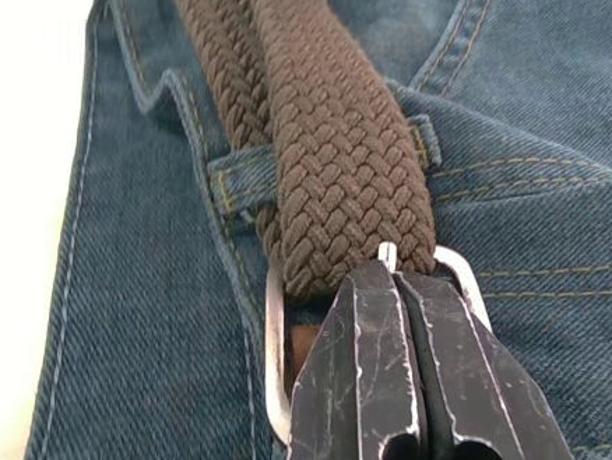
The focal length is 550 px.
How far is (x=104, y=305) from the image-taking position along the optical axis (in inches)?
4.67

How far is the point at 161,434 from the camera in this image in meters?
0.10

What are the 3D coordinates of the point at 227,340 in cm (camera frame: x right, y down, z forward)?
(-1.5, 2.2, 11.0)

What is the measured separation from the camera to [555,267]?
0.372 ft

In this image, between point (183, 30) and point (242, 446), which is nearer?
point (242, 446)

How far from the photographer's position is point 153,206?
0.428 ft

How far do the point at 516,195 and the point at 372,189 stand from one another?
0.04 meters

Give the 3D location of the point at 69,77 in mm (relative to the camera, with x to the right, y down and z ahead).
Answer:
(-71, -46, 170)

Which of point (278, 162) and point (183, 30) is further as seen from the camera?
point (183, 30)

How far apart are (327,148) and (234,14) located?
0.189 ft

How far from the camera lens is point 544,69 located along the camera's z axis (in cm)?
16.7

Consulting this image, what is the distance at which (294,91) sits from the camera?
0.12 metres

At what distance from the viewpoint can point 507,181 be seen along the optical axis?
0.409 ft

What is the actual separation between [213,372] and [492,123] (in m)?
0.09

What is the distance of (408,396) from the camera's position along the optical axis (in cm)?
6.2

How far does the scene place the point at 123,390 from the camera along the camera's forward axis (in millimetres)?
107

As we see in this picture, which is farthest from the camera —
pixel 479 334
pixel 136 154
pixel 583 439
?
pixel 136 154

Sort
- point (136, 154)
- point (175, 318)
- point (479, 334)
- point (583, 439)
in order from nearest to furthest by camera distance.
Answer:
1. point (479, 334)
2. point (583, 439)
3. point (175, 318)
4. point (136, 154)

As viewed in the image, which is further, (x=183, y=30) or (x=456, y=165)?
(x=183, y=30)

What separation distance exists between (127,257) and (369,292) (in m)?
0.06

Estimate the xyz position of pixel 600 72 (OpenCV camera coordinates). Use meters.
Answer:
(0.093, -0.050, 0.166)

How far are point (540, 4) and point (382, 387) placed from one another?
169 millimetres

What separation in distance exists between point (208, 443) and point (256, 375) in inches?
0.56
